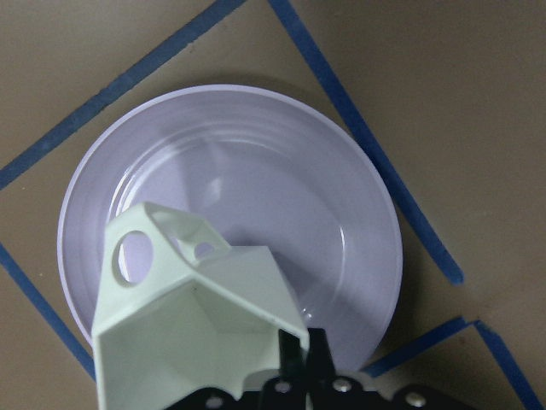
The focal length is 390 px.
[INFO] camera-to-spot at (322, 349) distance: 14 cm
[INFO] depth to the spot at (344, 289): 24 cm
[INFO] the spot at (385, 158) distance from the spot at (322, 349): 13 cm
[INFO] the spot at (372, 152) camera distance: 23 cm
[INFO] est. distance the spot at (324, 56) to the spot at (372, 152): 6 cm
